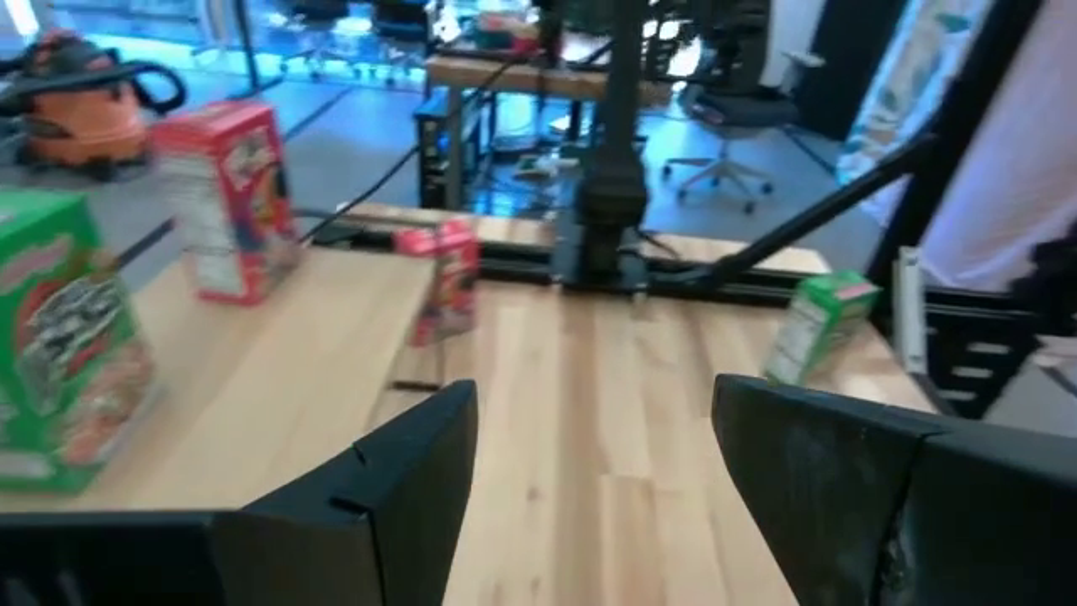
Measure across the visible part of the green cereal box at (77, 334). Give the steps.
Real size ≈ 13.4 cm
Edge pixels: (77, 194), (77, 490)
Size in the image = 490 - 194 = 296 px
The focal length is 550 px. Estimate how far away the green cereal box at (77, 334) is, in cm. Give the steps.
Distance = focal length · real size / size in the image = 550 · 13.4 / 296 = 24.9 cm
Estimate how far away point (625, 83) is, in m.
0.579
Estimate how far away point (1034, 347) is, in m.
0.746
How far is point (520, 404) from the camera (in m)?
0.537
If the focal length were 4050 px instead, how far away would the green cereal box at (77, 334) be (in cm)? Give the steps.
Distance = focal length · real size / size in the image = 4050 · 13.4 / 296 = 183.3 cm
